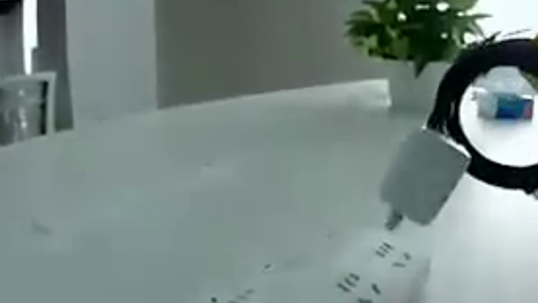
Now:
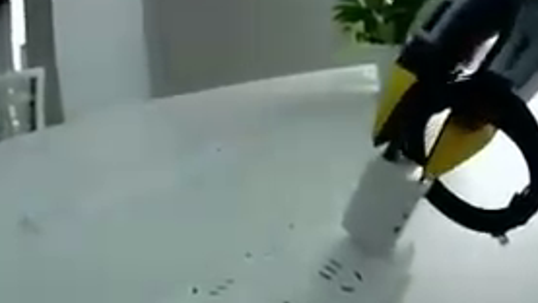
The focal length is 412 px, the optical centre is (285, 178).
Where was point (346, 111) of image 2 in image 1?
[361, 126]
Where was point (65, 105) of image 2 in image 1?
[74, 110]
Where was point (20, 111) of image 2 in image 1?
[30, 114]
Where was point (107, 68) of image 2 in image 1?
[118, 75]
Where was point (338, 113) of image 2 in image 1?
[353, 128]
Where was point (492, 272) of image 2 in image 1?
[499, 290]
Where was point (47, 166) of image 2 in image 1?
[60, 170]
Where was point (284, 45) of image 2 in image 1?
[295, 58]
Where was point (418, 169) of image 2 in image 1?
moved
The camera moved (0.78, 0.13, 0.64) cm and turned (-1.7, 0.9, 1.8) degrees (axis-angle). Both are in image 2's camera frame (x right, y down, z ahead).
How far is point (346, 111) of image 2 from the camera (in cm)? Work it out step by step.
In image 1: (361, 126)
Lens distortion: small
Corrected for the turn = (361, 126) rotated by (1.7, -0.9, -1.8) degrees = (353, 111)
Shift in x = 353 - 346 = 7 px, too small to triangulate
Depth by eye ≈ 78.1 cm
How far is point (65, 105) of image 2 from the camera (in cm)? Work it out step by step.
In image 1: (74, 110)
Lens distortion: too large to triangulate
Depth by eye ≈ 243.3 cm
